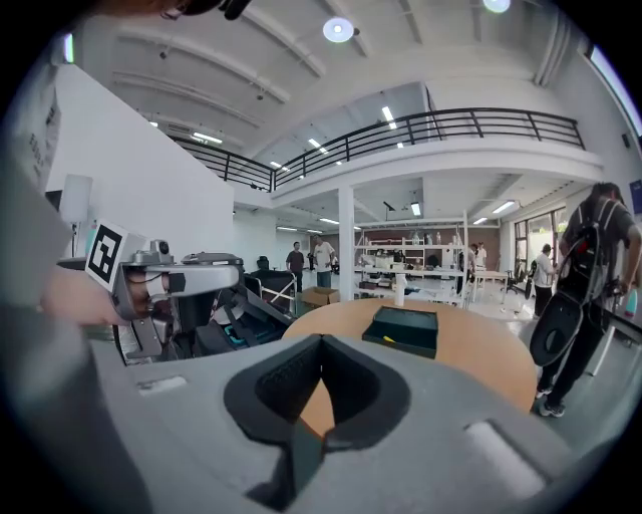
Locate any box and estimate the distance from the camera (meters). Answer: (403, 330), 0.46 meters
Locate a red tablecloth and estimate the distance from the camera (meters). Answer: not in the image
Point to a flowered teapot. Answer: flowered teapot not visible
